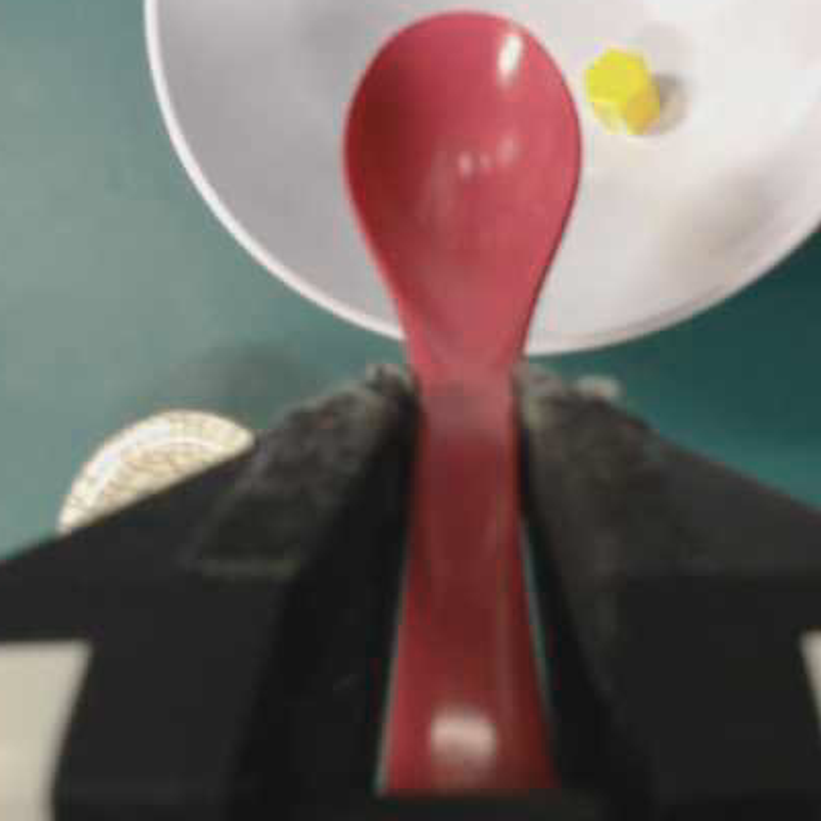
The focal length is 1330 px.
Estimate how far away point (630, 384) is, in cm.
31.4
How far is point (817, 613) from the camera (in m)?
0.081
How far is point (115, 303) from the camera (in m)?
0.349
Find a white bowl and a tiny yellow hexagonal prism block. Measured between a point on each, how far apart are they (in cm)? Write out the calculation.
White bowl: pixel (764, 148), depth: about 28.3 cm
Tiny yellow hexagonal prism block: pixel (623, 90), depth: about 29.4 cm
Gap in the image plane: about 3.2 cm
Depth gap = 29.4 - 28.3 = 1.1 cm
Straight-line distance = sqrt(gap in the image plane^2 + depth gap^2) = sqrt(3.2^2 + 1.1^2) = 3.4 cm
